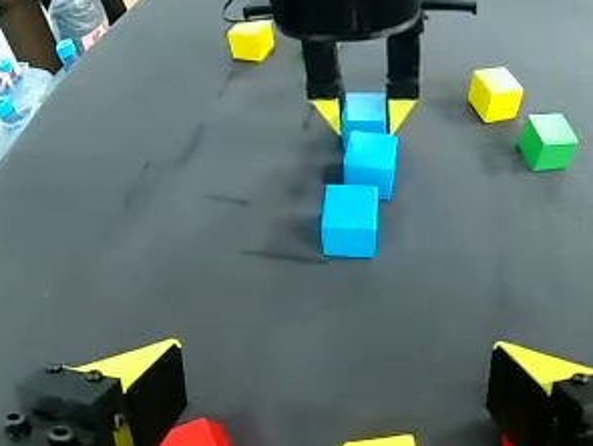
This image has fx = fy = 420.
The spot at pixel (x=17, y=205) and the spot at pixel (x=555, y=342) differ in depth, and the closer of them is the spot at pixel (x=555, y=342).
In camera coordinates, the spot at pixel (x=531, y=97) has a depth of 31.1 centimeters.
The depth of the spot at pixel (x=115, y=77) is 39.4 centimeters.
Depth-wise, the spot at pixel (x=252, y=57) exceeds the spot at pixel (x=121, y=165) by 5.5 centimeters.
